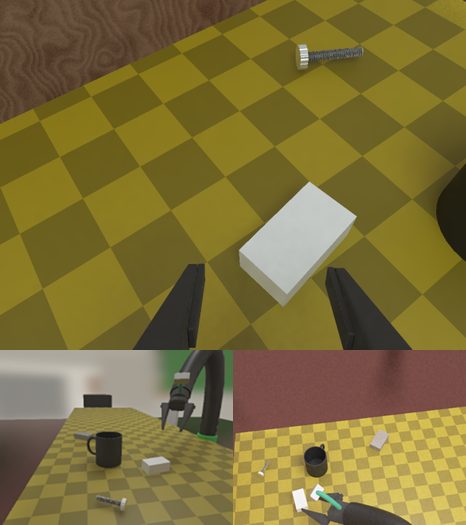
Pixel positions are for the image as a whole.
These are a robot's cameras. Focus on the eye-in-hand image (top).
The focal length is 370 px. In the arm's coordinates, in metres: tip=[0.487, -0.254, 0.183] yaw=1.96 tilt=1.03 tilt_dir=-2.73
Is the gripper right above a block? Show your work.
Block: at (296, 242)
Where the gripper would land if it went straight down: (259, 332)
Gap right in the image ≈ 0.024 m
Gap up in the image ≈ 0.050 m
Image right, in the arm's axes = (cos(yaw), sin(yaw)) = (cos(1.96), sin(1.96)) = (-0.379, 0.925)
Image up, in the arm's axes = (-sin(yaw), cos(yaw)) = (-0.925, -0.379)
Move = gap right × image right + gap up × image up = 0.024 × (-0.379, 0.925) + 0.050 × (-0.925, -0.379) = (-0.055, 0.003) m
Target = tip + move = (0.487, -0.254) + (-0.055, 0.003) = (0.432, -0.251) m
Distance to move = √((-0.055)² + 0.003²) = 0.055 m
Lined up (within 0.02 m)? 0.055 ≥ 0.02, so no
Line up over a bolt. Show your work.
Bolt: at (323, 54)
Where the gripper would land if it went straight down: (259, 332)
Gap right in the image ≈ 0.064 m
Gap up in the image ≈ 0.253 m
Image right, in the arm's axes = (cos(yaw), sin(yaw)) = (cos(1.96), sin(1.96)) = (-0.379, 0.925)
Image up, in the arm's axes = (-sin(yaw), cos(yaw)) = (-0.925, -0.379)
Move = gap right × image right + gap up × image up = 0.064 × (-0.379, 0.925) + 0.253 × (-0.925, -0.379) = (-0.258, -0.037) m
Target = tip + move = (0.487, -0.254) + (-0.258, -0.037) = (0.229, -0.291) m
Distance to move = √((-0.258)² + (-0.037)²) = 0.261 m
Lined up already (within 0.02 m)? 0.261 ≥ 0.02, so no
